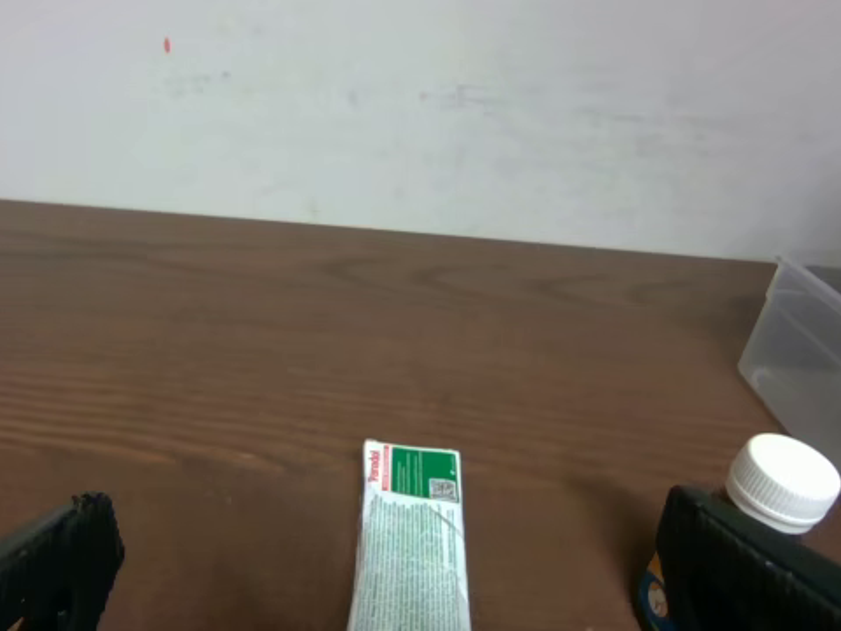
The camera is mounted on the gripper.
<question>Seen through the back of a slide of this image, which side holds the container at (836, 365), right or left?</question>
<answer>left</answer>
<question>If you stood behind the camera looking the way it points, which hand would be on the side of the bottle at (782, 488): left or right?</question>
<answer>right</answer>
